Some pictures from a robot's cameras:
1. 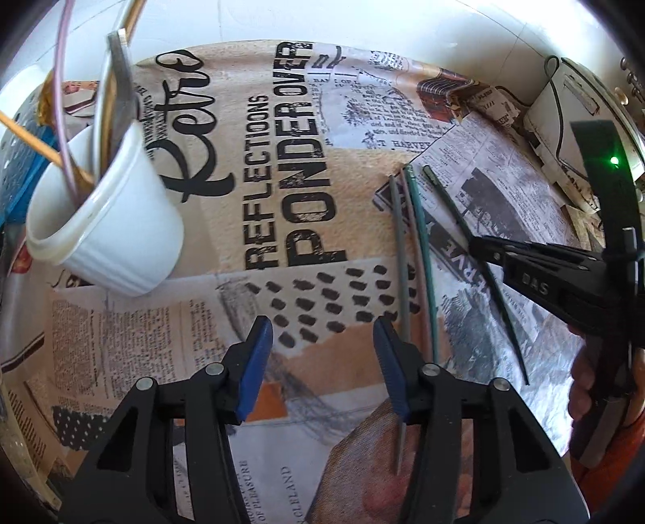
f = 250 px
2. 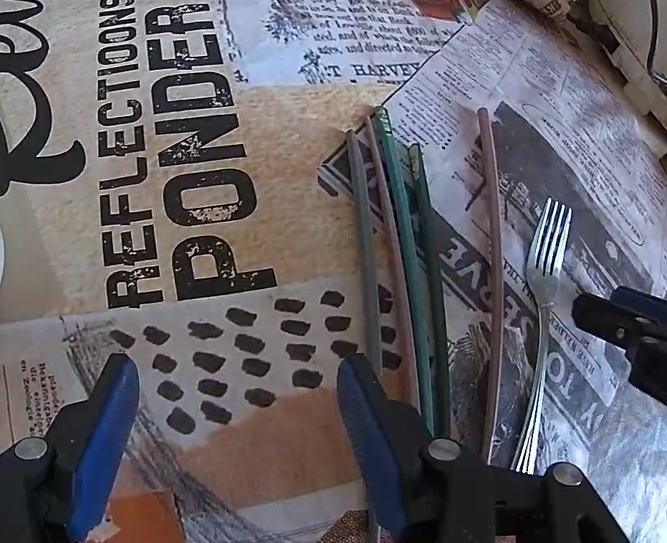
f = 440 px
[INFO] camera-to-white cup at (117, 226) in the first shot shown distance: 9cm.
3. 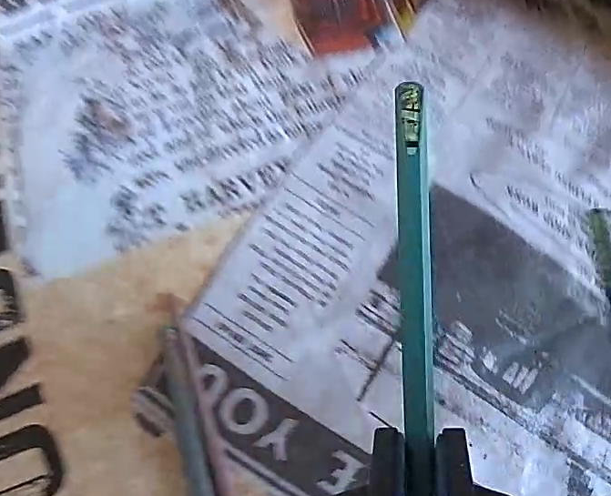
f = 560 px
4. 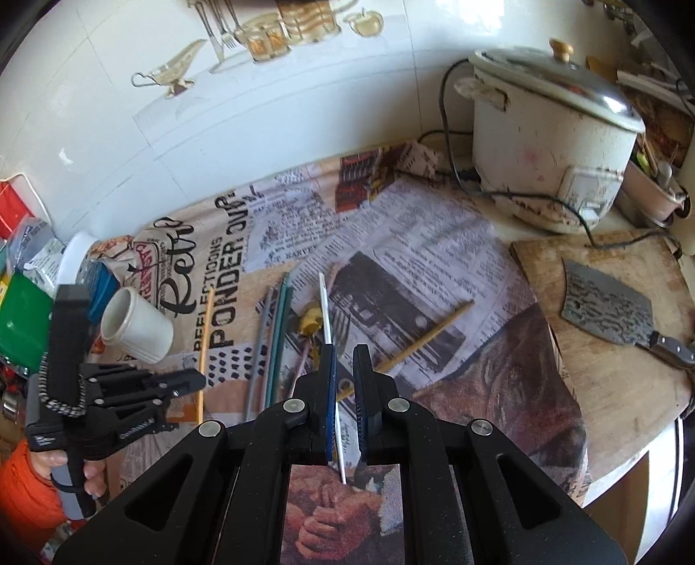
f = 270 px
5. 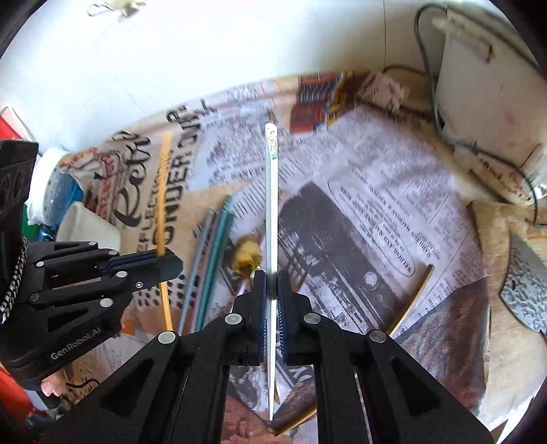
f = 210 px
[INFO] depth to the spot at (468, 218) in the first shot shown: 20cm.
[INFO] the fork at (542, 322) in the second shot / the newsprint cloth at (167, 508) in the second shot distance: 20cm.
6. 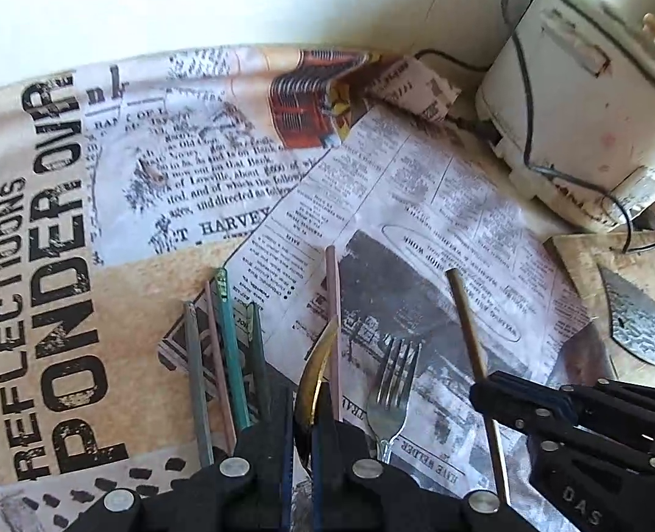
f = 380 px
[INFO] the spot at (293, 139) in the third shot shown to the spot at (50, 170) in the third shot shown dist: 11cm.
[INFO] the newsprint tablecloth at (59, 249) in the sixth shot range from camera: 19cm.
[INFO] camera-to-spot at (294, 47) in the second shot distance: 24cm.
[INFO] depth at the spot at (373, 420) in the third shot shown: 19cm.
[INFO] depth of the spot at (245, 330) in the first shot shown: 15cm.
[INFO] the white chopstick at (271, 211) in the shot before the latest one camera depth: 11cm.
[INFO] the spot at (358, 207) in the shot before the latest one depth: 21cm.
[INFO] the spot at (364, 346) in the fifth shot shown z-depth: 6cm.
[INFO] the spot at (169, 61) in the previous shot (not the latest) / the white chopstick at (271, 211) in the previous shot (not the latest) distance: 32cm.
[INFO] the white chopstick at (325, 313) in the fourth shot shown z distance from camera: 30cm.
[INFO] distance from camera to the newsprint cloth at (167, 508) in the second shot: 14cm.
